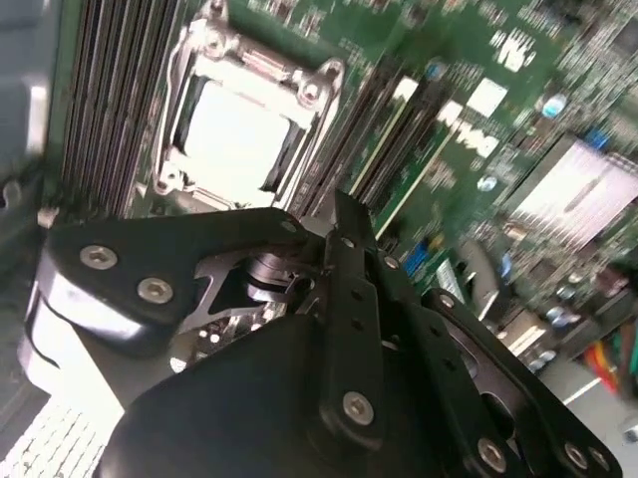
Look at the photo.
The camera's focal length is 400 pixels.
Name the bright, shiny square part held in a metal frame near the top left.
A CPU in its socket
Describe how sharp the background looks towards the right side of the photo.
Somewhat blurry
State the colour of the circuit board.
The circuit board is green.
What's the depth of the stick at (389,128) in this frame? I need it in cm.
~18.7 cm
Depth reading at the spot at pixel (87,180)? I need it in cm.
~21.5 cm
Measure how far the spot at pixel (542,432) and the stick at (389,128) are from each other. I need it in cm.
~14.0 cm
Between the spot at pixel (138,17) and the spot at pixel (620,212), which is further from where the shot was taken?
The spot at pixel (620,212)
